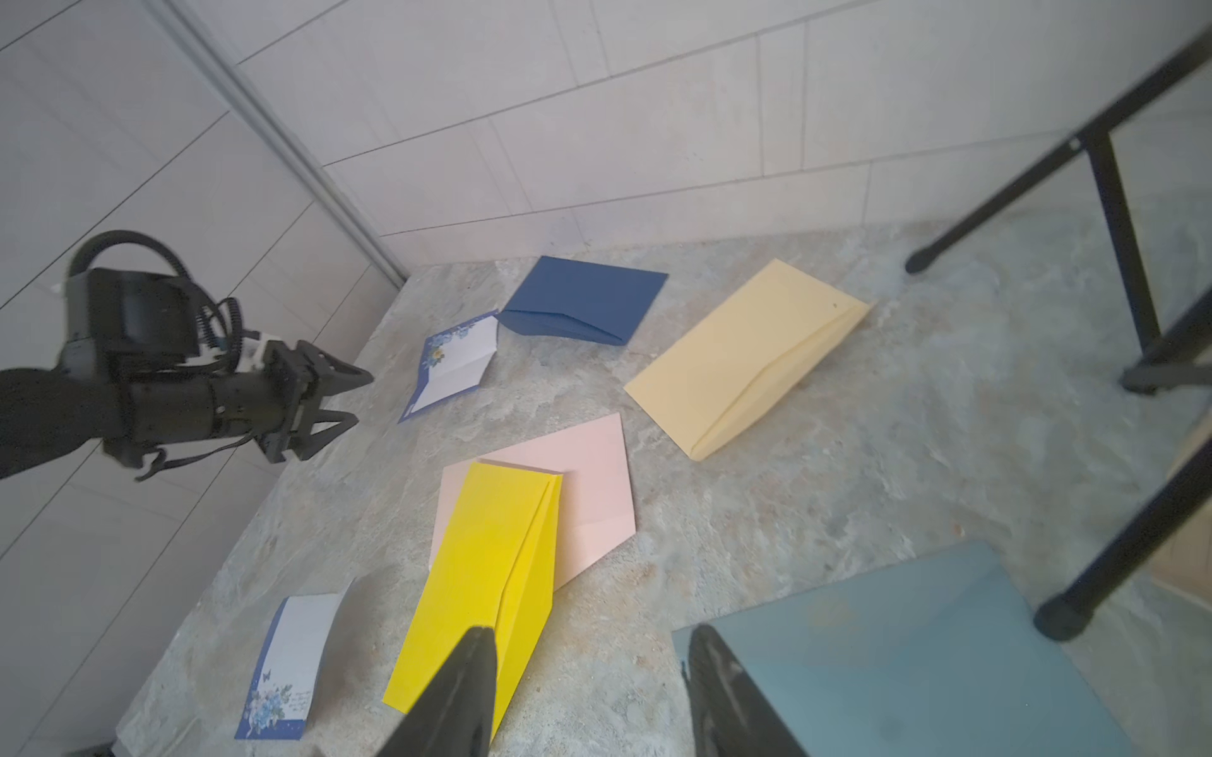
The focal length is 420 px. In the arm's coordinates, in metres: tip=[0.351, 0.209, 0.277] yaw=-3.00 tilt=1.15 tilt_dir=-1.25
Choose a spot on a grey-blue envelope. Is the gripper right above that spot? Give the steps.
Grey-blue envelope: pixel (917, 654)
Spot straight below the gripper: (735, 717)
Offset right in the picture ~ 0.119 m
Offset up in the picture ~ 0.029 m
Picture right, in the arm's axes = (cos(yaw), sin(yaw)) = (cos(-3.00), sin(-3.00)) = (-0.990, -0.141)
Picture up, in the arm's axes = (-sin(yaw), cos(yaw)) = (0.141, -0.990)
Move = offset right * picture right + offset up * picture up = 0.119 * (-0.990, -0.141) + 0.029 * (0.141, -0.990) = (-0.114, -0.045) m
Goal = tip + move = (0.351, 0.209) + (-0.114, -0.045) = (0.237, 0.164) m
Distance to move = sqrt((-0.114)**2 + (-0.045)**2) = 0.123 m
Lined up (within 0.02 m)? 0.123 >= 0.02, so no
